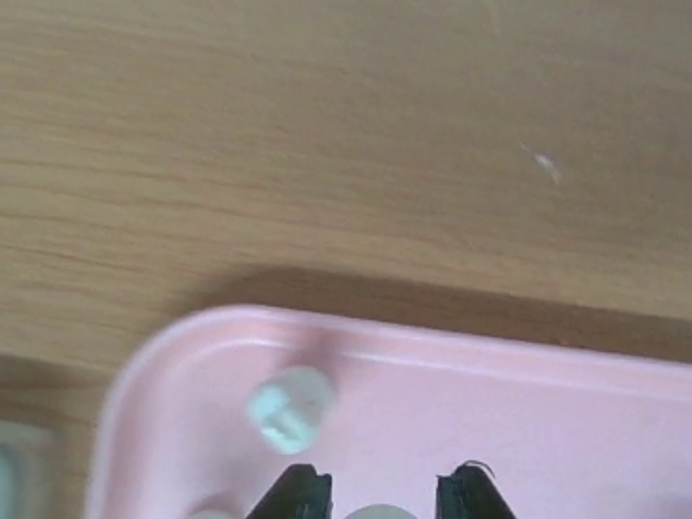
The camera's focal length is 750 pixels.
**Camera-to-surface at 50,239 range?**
19.8 centimeters

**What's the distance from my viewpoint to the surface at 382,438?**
18.9 centimeters

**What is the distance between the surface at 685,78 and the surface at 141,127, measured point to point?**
14.6 centimeters

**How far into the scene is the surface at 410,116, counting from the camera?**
19.6 centimeters

